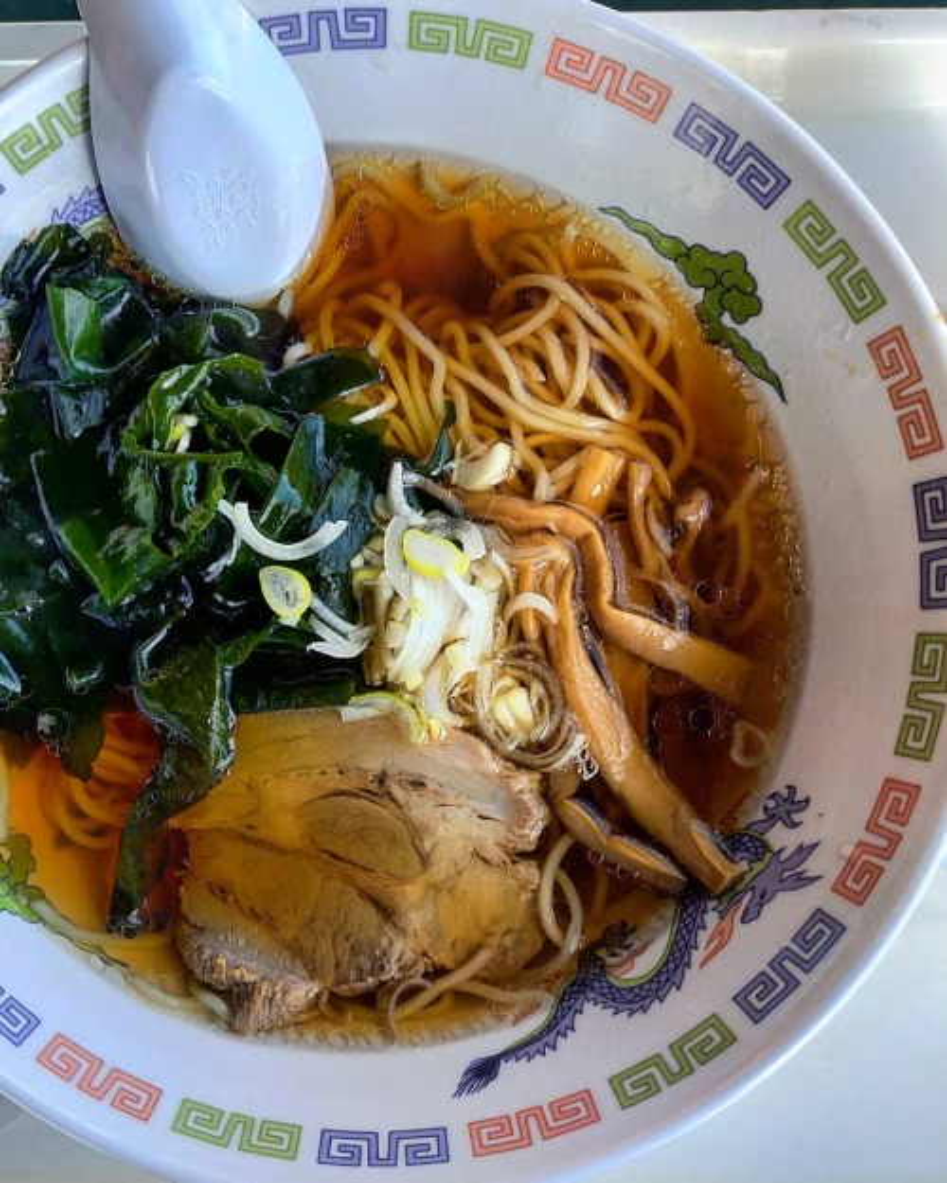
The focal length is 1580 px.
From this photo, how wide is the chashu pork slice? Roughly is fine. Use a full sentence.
The real-world width of the chashu pork slice is close to 7 centimetres.
